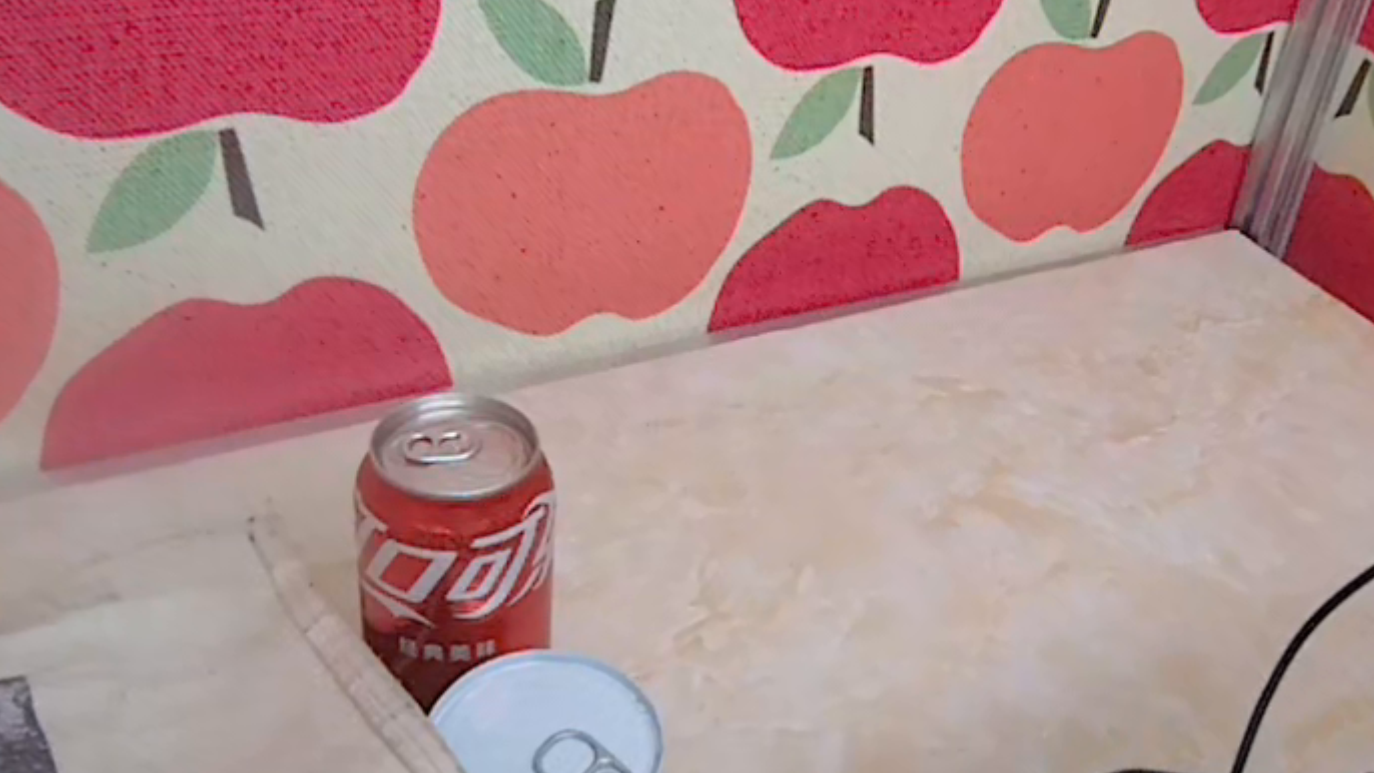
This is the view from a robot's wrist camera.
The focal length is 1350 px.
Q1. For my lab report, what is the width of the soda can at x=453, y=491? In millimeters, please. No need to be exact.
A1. 61 millimeters

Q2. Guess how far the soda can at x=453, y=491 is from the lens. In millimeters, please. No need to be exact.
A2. 427 millimeters

